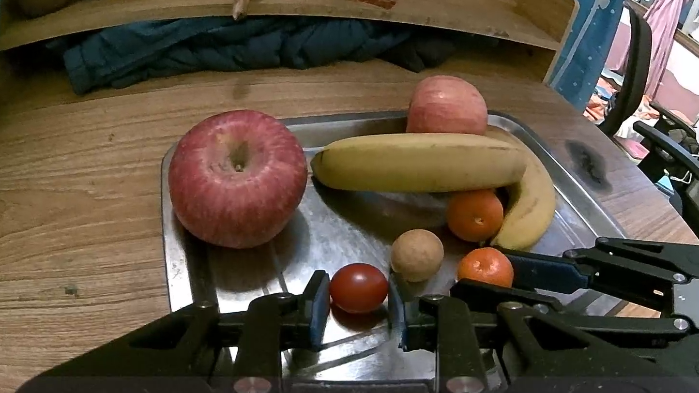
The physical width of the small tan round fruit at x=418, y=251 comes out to 2.6 cm.
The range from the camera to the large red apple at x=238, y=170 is 15.0 cm.
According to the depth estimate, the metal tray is 19.6 cm from the camera.
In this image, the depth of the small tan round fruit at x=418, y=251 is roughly 17.1 cm.
